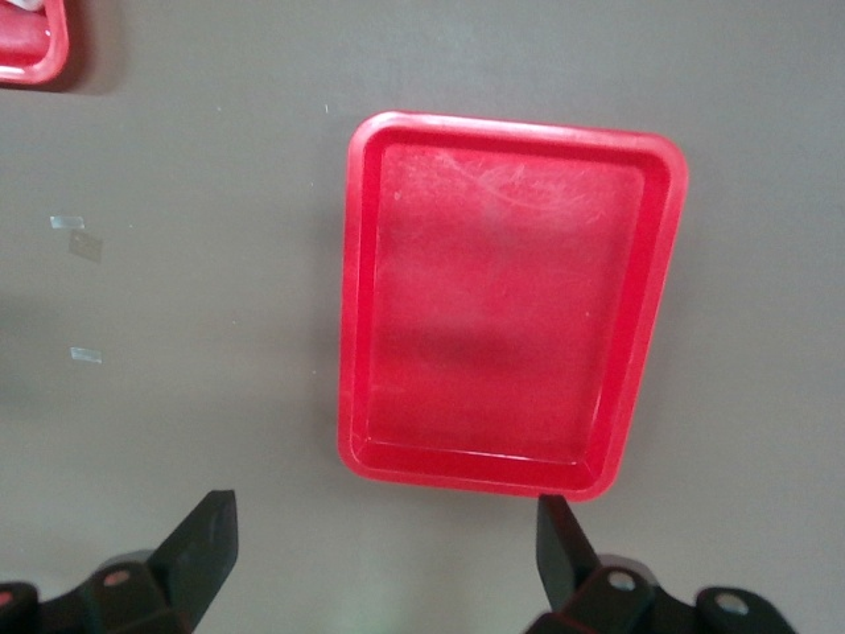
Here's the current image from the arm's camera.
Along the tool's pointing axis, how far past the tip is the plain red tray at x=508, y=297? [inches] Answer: 11.8 inches
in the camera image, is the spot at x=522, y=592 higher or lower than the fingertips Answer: Lower
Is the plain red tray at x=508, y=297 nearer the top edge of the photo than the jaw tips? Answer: Yes
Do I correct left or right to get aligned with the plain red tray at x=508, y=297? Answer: Right
